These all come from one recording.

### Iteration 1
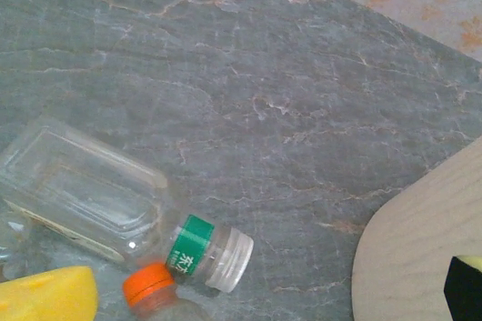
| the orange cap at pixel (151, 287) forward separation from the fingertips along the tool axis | 0.088 m |
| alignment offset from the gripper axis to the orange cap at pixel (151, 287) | left 0.072 m; down 0.104 m |

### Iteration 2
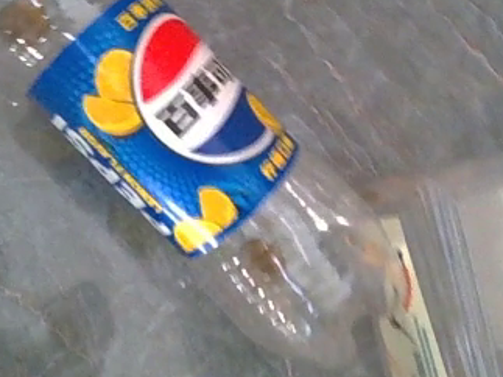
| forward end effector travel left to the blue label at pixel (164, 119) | 0.103 m |

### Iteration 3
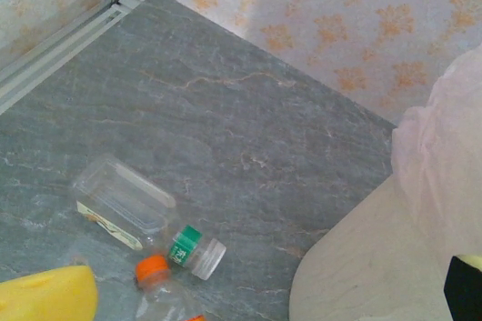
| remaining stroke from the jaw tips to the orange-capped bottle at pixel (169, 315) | 0.145 m |
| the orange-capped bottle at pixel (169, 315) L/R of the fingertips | left |
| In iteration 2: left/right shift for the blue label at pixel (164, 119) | left 0.011 m |
